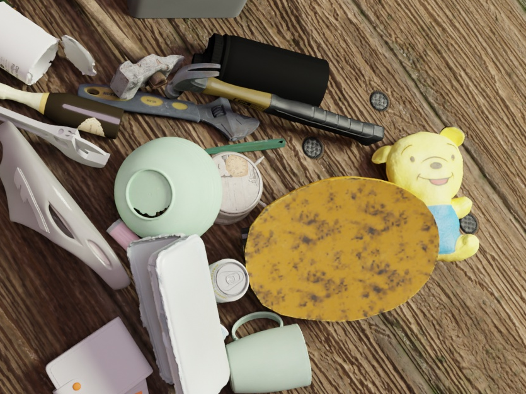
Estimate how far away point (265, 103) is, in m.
0.832
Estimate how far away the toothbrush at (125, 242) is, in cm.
79.8
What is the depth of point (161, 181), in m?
0.726
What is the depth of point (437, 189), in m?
0.857
